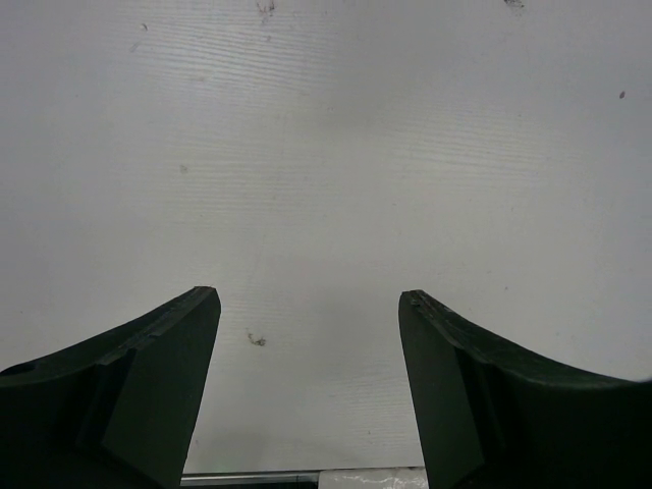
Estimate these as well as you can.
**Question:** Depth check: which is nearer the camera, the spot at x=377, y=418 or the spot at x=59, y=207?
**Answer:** the spot at x=59, y=207

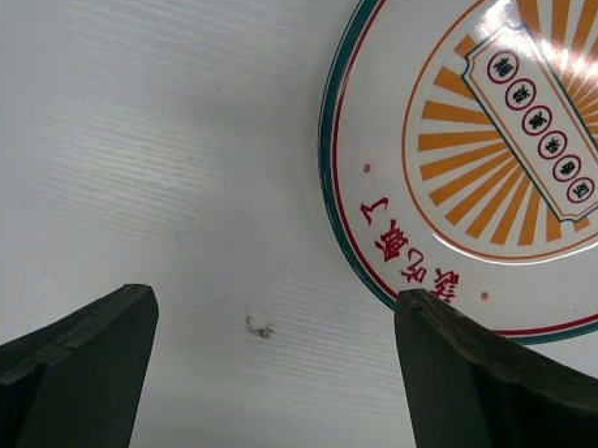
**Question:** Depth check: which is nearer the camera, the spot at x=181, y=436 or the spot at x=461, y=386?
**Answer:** the spot at x=461, y=386

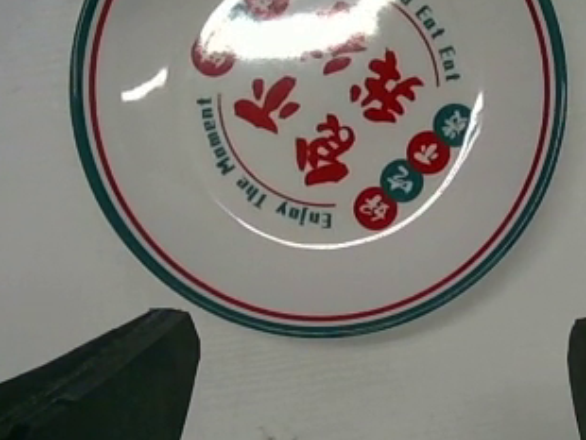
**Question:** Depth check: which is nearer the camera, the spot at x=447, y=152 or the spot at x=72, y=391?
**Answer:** the spot at x=72, y=391

